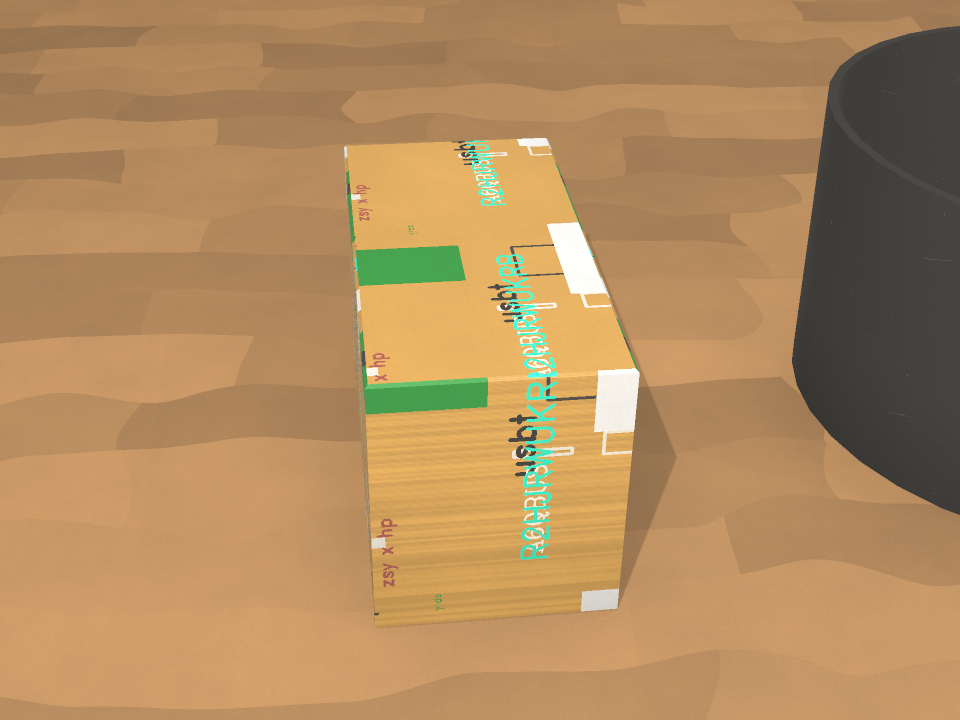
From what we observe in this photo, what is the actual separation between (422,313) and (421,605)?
76mm

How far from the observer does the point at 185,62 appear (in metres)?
0.677

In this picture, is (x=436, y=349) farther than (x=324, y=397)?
No

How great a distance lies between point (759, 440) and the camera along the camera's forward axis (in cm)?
41.5

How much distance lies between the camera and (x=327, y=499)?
388 mm

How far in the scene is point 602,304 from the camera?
1.093ft

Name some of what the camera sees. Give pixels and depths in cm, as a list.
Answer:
- box [485,385]: 30.6 cm

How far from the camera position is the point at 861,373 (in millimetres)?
395

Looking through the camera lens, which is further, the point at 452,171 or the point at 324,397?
the point at 324,397

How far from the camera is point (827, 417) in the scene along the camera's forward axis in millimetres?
417

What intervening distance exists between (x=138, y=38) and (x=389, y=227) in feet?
1.305

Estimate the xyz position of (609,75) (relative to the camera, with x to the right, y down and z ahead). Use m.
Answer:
(0.066, -0.144, 0.669)

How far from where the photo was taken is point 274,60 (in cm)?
68.1

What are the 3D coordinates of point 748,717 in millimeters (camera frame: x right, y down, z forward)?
(65, 87, 322)

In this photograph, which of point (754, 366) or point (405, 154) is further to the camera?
point (754, 366)

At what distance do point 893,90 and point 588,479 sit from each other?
212 mm

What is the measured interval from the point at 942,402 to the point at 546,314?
12.4 cm

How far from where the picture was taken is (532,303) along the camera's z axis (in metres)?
0.333
